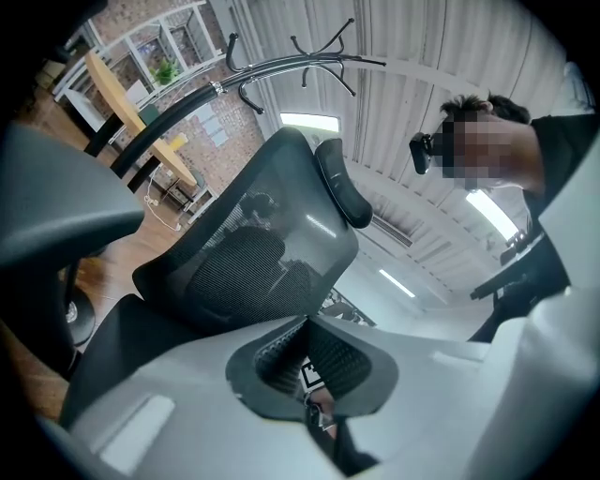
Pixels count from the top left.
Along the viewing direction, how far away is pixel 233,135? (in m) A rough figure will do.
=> 2.1
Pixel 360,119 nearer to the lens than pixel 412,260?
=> yes
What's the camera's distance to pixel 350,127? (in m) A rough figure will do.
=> 1.8
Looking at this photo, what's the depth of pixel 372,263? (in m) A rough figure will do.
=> 3.9
